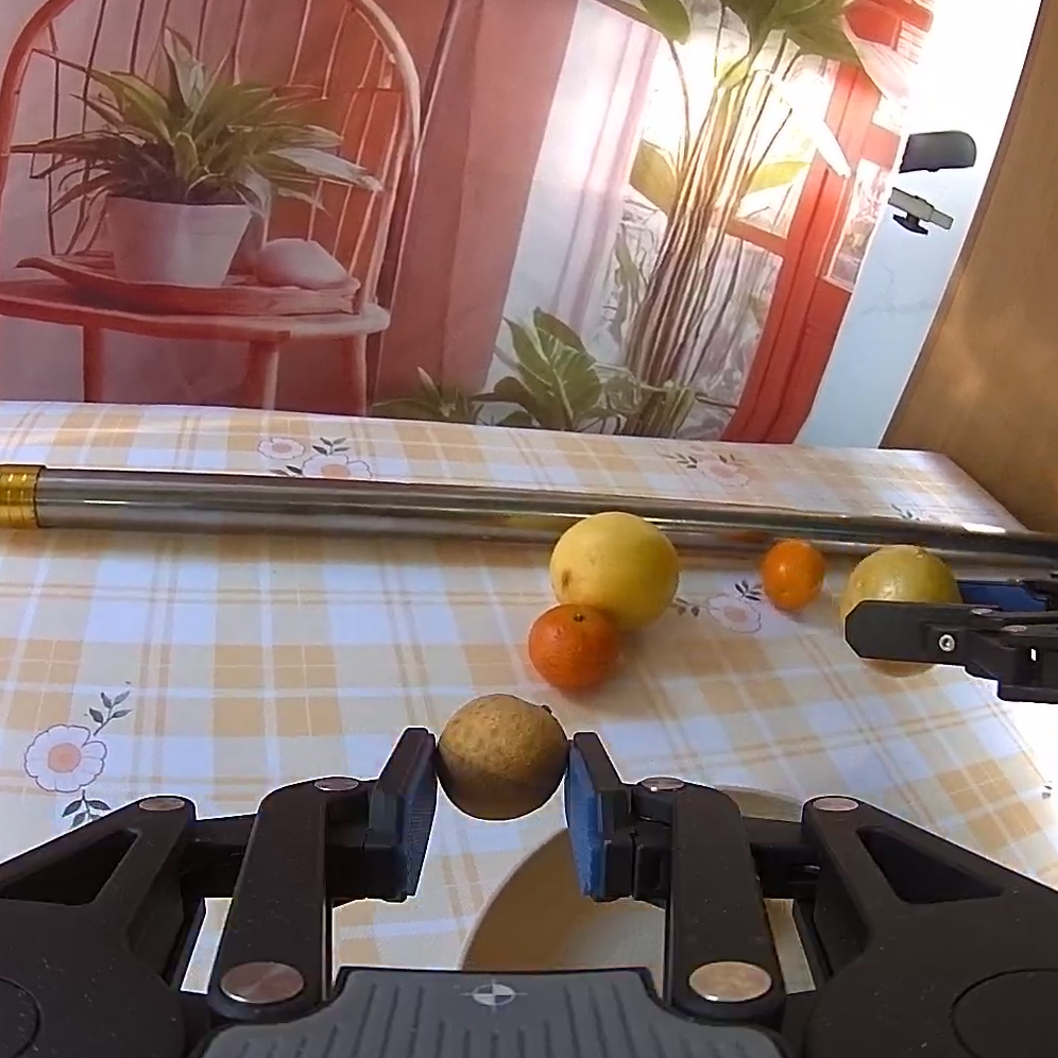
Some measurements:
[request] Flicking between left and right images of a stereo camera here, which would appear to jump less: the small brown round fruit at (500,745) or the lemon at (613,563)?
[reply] the lemon
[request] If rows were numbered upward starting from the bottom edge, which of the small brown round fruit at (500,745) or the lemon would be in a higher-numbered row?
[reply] the lemon
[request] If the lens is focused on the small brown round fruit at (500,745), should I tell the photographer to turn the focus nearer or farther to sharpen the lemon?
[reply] farther
